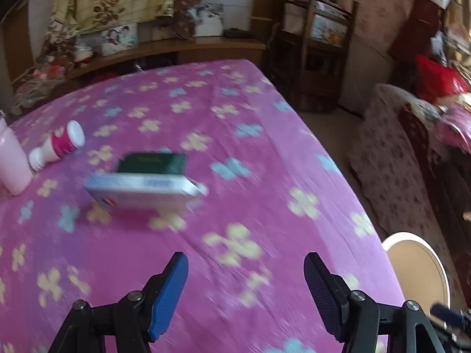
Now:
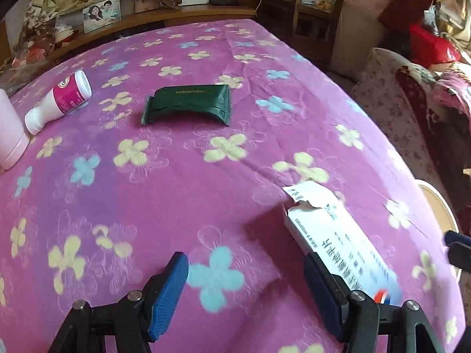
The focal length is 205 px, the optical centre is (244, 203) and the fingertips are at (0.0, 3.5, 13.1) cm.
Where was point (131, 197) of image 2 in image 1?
[94, 250]
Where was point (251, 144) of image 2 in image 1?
[191, 215]
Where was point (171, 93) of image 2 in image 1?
[134, 159]
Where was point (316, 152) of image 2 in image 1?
[255, 224]
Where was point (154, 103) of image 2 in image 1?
[122, 167]
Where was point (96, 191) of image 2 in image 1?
[73, 238]
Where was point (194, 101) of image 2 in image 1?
[150, 169]
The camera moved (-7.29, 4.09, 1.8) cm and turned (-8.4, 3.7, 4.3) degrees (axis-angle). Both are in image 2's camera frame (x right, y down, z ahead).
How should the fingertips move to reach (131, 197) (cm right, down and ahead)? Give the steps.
Match in image 1: (94, 250)
Lens distortion: too large to triangulate
Depth ≈ 14.3 cm
Right of the camera ≈ -8.9 cm
Down from the camera ≈ -0.4 cm
Offset = (right, down, depth) - fingertips = (-8.9, -0.4, 14.3) - (0.0, 3.5, 13.1) = (-8.9, -3.9, 1.2) cm
Would closing now pinch that exact spot? no
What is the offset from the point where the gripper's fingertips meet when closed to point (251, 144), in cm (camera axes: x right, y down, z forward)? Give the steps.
Match in image 1: (191, 215)
Lens distortion: small
Without the rotation = (191, 215) rotated by (8.4, -3.7, -4.3) degrees = (177, 189)
Shift in x = 177 - 251 = -74 px
Pixels from centre = 177 - 244 = -67 px
Depth = (focal length * move right - pixels from centre * move ahead) / shift = (205 * (-7.29) - (-67) * 1.8) / (-74) = (-1494.45 - (-120.6)) / (-74) = -1373.85 / (-74) = 18.6 cm
Right of the camera = (x - centre x) * depth / focal length = (251 - 244) * 18.6 / 205 = 0.6 cm
Down from the camera = (y - centre y) * depth / focal length = (144 - 203) * 18.6 / 205 = -5.4 cm
Offset = (right, down, depth) - fingertips = (0.6, -5.4, 18.6) - (0.0, 3.5, 13.1) = (0.6, -8.9, 5.5) cm
Would closing now pinch that exact spot? no
